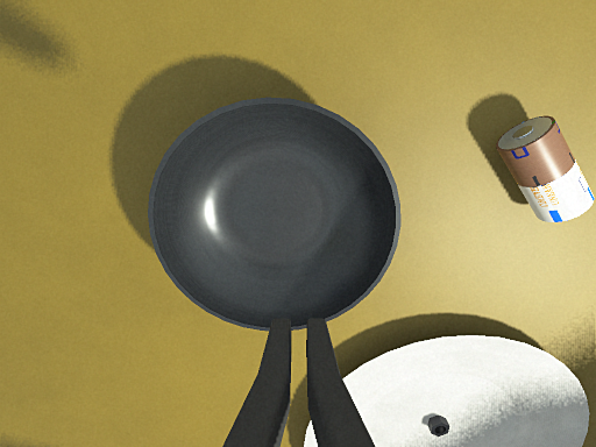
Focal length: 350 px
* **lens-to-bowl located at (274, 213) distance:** 24.6 cm.
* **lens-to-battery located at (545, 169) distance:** 20.7 cm.
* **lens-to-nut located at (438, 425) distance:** 31.8 cm.
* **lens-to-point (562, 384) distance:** 29.5 cm.
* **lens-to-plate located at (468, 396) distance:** 31.6 cm.
